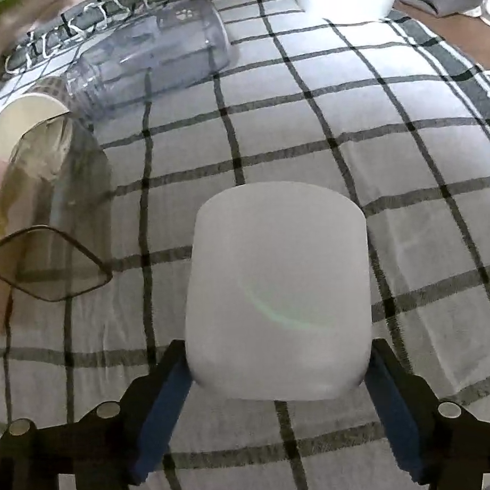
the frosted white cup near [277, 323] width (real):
59 millimetres
